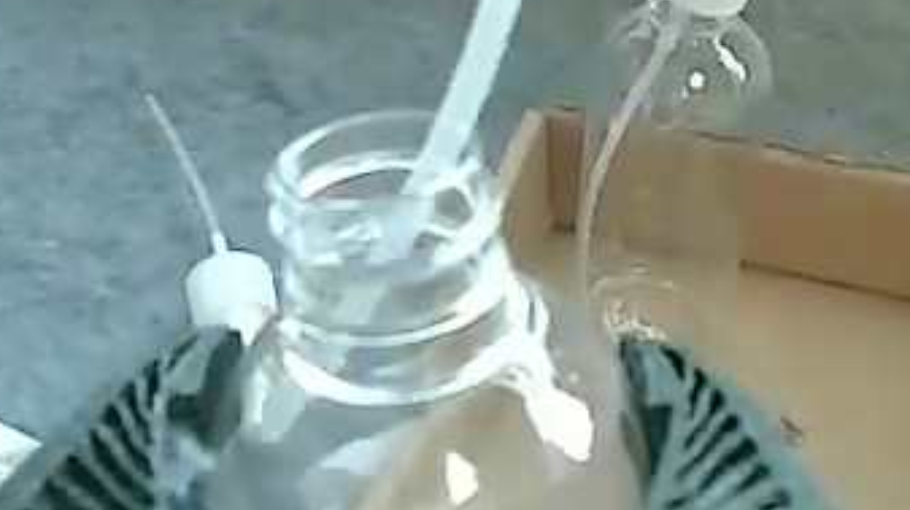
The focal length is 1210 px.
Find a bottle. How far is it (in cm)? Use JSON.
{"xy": [430, 468], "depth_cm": 10.3}
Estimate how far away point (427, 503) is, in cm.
10.3
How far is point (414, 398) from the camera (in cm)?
10.4
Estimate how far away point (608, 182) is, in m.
0.302
